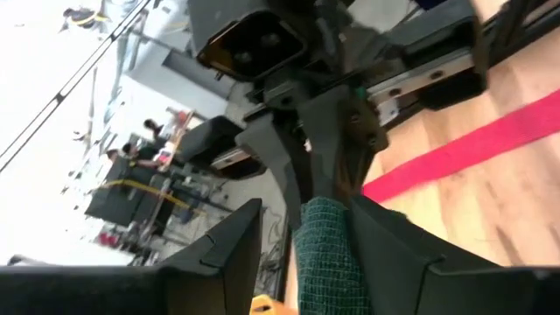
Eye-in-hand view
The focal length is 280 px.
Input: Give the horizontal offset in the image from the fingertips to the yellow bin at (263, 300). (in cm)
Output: It's 4.0 centimeters to the left.
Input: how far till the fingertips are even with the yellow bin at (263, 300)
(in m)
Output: 0.241 meters or so.
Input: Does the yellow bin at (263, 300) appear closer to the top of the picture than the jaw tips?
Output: No.
